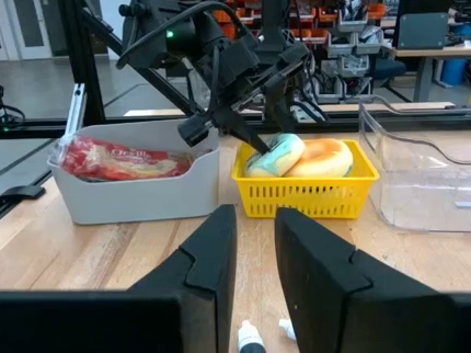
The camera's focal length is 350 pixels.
**To push the basket at pixel x=307, y=191 off the farther of the photo's left and right edges, which side of it do I poke, right or left?**
right

**Swiping the blue donut toward the gripper: left or right, from the camera's view?**
left

**To put the basket at pixel x=307, y=191 dead centre, is aiming the camera a bit more to the left the correct fix?**
no

